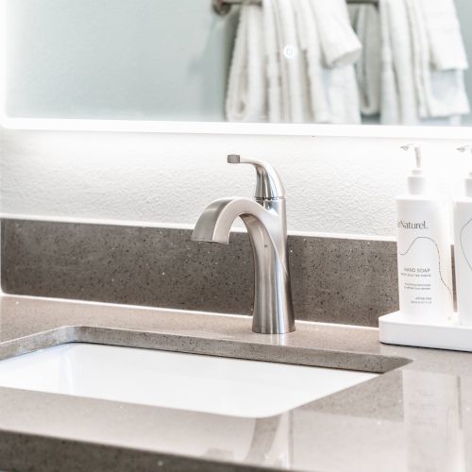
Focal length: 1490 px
i need the depth for the chrome bathroom faucet -> 1.68 m
Estimate the camera's range to the pump nozzle at (416, 173). -> 1.58 m
How far does the camera sit from the faucet lever handle? -> 1.67 m
is the second soap dispenser at (423, 250) closer than 3.1 m to the camera
Write 1 for yes and 0 for no. -> 1
How far would I have to move to get from the pump nozzle at (416, 173) to the second soap dispenser at (423, 250) in a straight line? -> 0.08 m
